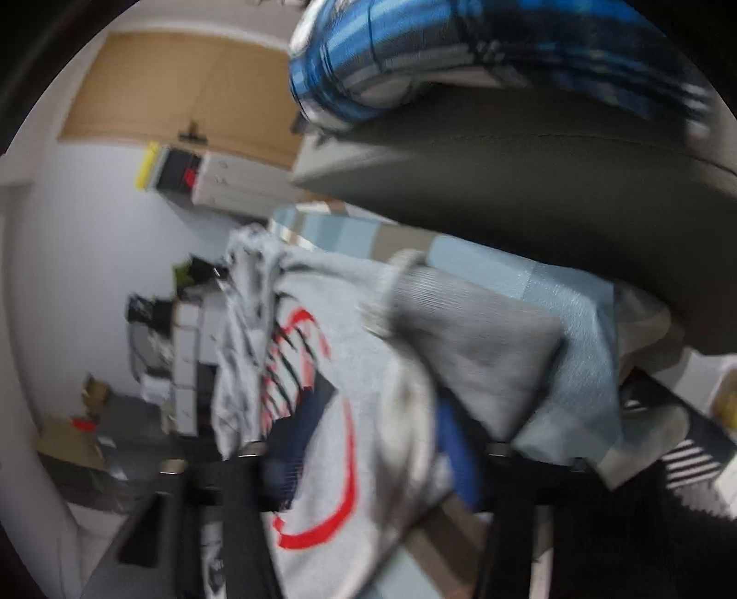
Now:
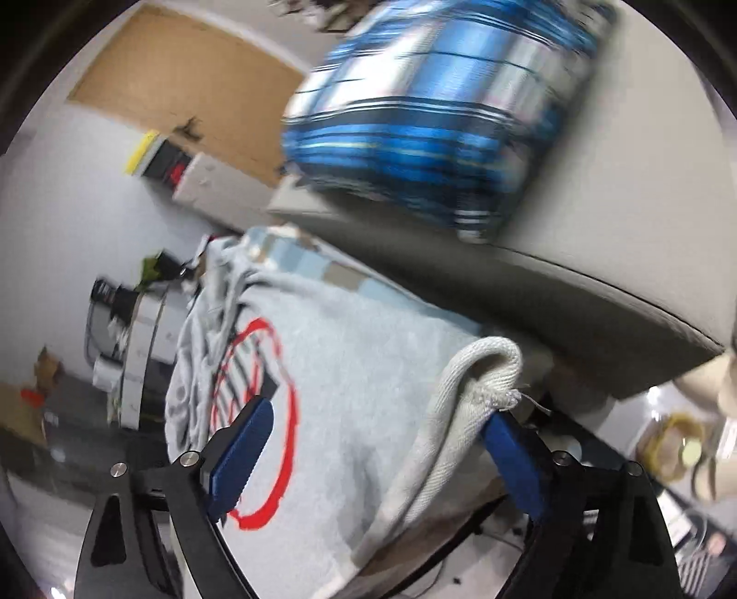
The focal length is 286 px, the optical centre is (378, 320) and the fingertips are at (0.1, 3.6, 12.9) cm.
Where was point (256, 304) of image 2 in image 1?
[296, 293]
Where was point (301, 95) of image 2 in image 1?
[302, 22]
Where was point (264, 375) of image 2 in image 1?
[316, 373]
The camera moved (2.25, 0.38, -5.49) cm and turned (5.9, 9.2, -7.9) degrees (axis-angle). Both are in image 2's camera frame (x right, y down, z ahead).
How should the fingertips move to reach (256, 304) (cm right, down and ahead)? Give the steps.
In image 1: (296, 293)
Lens distortion: small
Corrected for the turn = (296, 293) rotated by (-5.9, -9.2, 7.9) degrees = (247, 307)
Disparity in x = 247 - 256 = -9 px, too small to triangulate
Depth by eye ≈ 32.2 cm
Right of the camera ≈ -14.7 cm
Down from the camera ≈ -1.9 cm
Offset = (right, down, depth) - fingertips = (-14.7, -1.9, 32.2) - (0.1, 3.6, 12.9) = (-14.8, -5.5, 19.3) cm
Between the fingers? no
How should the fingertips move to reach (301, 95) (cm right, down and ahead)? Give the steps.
In image 1: (302, 22)
Lens distortion: too large to triangulate
Depth by eye ≈ 15.3 cm
Right of the camera ≈ -5.6 cm
Down from the camera ≈ -16.3 cm
Offset = (right, down, depth) - fingertips = (-5.6, -16.3, 15.3) - (0.1, 3.6, 12.9) = (-5.7, -19.9, 2.4) cm
Between the fingers? no
